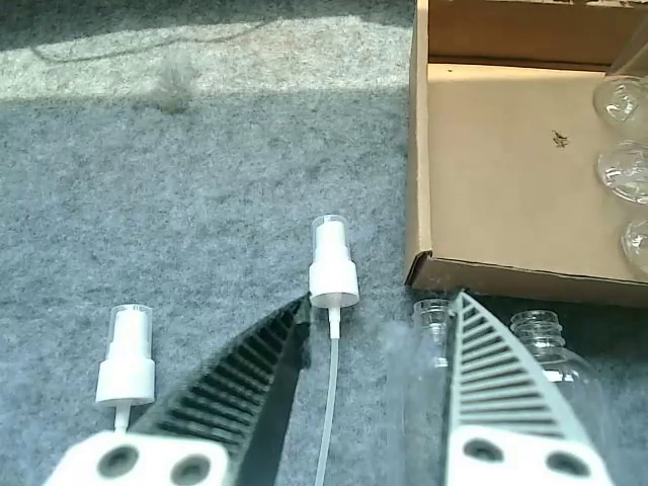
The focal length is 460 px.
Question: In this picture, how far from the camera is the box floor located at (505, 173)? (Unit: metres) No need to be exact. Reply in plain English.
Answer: Relative to the camera, the box floor located at (505, 173) sits at a depth of 0.24 m.

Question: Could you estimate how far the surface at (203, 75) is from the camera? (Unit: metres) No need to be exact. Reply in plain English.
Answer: The surface at (203, 75) lies at roughly 0.28 m from the camera.

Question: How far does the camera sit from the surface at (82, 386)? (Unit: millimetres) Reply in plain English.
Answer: The distance from the camera to the surface at (82, 386) is 204 mm.

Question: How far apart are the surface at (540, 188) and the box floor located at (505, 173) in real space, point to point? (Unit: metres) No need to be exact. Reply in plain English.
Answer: The direct distance between the surface at (540, 188) and the box floor located at (505, 173) works out to 0.02 m.

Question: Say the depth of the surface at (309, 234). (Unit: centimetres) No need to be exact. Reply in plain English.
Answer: The distance between the lens and the surface at (309, 234) is 23 cm.

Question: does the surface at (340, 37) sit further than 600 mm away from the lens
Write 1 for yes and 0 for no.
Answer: 0

